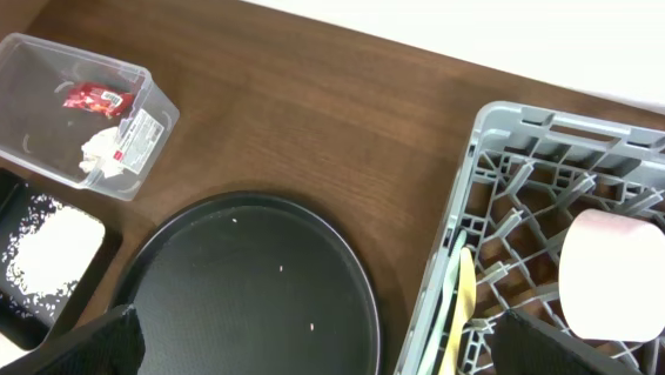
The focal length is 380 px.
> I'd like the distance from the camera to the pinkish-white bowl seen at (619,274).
32.2 cm.
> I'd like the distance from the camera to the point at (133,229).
54.6 cm.
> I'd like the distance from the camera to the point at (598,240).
33.1 cm.
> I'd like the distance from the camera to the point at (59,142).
63.1 cm.
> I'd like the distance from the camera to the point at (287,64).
59.9 cm.
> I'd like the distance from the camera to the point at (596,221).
34.1 cm.
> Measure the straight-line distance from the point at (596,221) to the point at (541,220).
9.3 cm.
